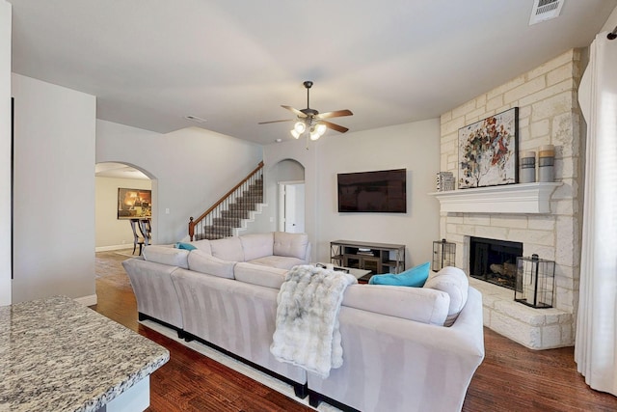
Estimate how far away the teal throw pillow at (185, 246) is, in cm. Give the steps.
Edges: (175, 244), (197, 248)
Real size ≈ 29.3 cm
Size in pixels = sqrt((197 - 175)^2 + (248 - 244)^2) = 22 px
Focal length ≈ 290 px
Distance from the camera = focal length * real size / size in pixels = 290 * 29.3 / 22 = 386.2 cm
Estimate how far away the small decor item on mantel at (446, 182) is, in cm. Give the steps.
Edges: (445, 171), (445, 191)
Real size ≈ 30.4 cm
Size in pixels = 191 - 171 = 20 px
Distance from the camera = focal length * real size / size in pixels = 290 * 30.4 / 20 = 440.8 cm
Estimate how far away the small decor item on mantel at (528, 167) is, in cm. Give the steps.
Edges: (527, 151), (527, 183)
Real size ≈ 33.5 cm
Size in pixels = 183 - 151 = 32 px
Distance from the camera = focal length * real size / size in pixels = 290 * 33.5 / 32 = 303.6 cm
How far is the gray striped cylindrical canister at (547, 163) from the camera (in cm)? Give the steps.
Edges: (546, 145), (546, 182)
Real size ≈ 37.4 cm
Size in pixels = 182 - 145 = 37 px
Distance from the camera = focal length * real size / size in pixels = 290 * 37.4 / 37 = 293.1 cm
